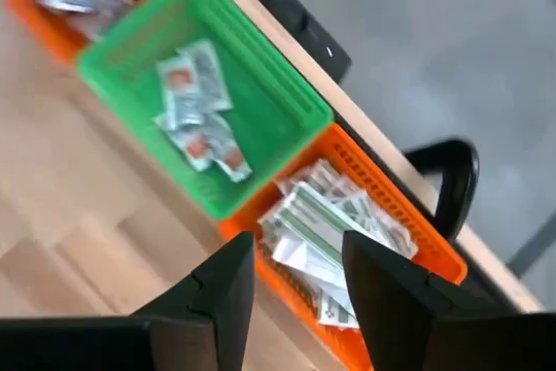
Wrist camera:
- the white packet located at (216, 98) depth estimate: 11.1 inches
- camera depth of the orange basket located at (333, 147): 10.2 inches
- the green basket located at (280, 114) from gripper fingertips: 7.7 inches
